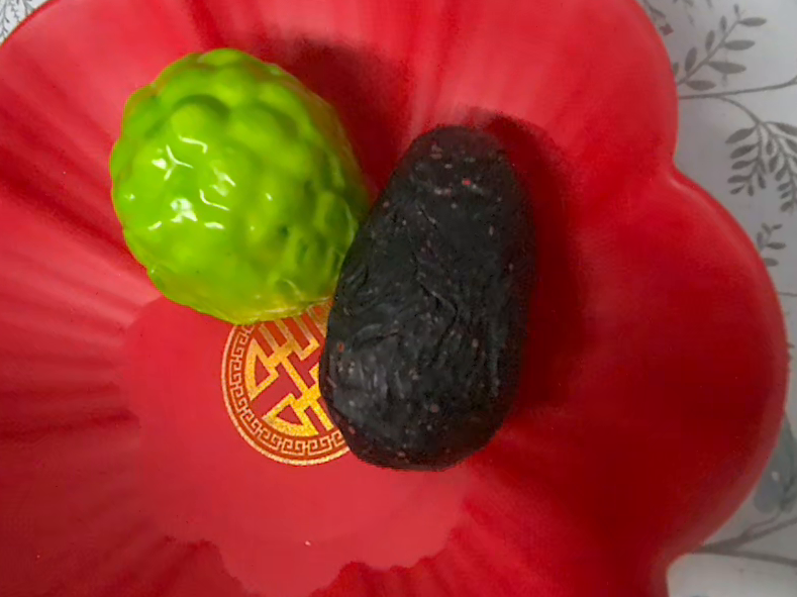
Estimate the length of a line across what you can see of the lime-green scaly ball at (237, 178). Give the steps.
Real size ≈ 6.6 cm
Opposite edges: (183, 304), (284, 72)
Size in pixels = √((284 − 183)² + (304 − 72)²) = 253 px
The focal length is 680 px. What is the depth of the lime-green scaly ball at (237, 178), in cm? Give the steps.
Distance = focal length × real size / size in pixels = 680 × 6.6 / 253 = 17.7 cm
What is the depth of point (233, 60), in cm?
17.8
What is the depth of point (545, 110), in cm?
20.1
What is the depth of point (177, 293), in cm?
19.6
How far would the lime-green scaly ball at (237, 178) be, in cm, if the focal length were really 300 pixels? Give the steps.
Distance = focal length × real size / size in pixels = 300 × 6.6 / 253 = 7.8 cm
